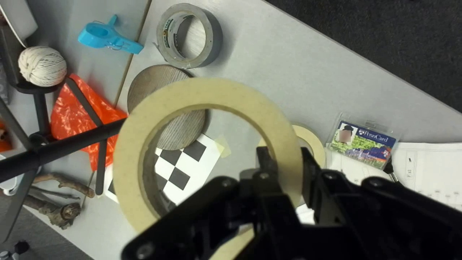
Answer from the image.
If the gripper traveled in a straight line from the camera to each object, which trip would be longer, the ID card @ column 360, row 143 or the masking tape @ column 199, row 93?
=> the ID card
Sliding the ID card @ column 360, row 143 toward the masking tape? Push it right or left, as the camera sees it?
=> left
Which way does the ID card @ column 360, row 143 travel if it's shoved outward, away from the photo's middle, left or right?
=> right
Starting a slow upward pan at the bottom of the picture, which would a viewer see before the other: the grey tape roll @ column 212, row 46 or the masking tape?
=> the masking tape
